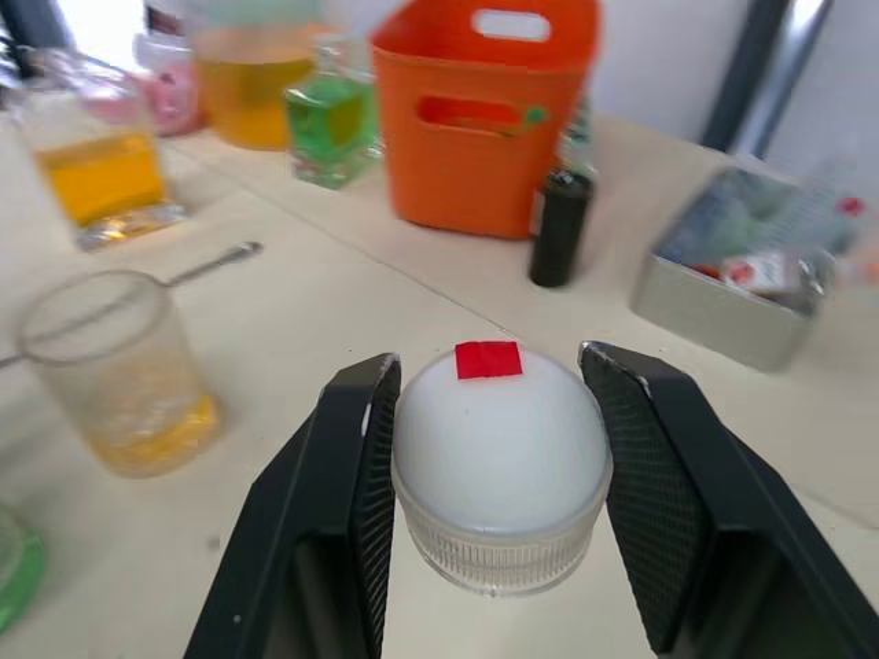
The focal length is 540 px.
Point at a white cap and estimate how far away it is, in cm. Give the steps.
Location: (499, 457)
Edges: (501, 341), (501, 595)
Apparent span = 595 - 341 = 254 px
Real span: about 4.2 cm
Depth = focal length * real span / apparent span = 540 * 4.2 / 254 = 8.9 cm
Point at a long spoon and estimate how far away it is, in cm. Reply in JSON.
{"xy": [203, 269], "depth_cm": 43.5}
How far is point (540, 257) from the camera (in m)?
0.411
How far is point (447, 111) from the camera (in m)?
0.417
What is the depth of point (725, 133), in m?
0.742
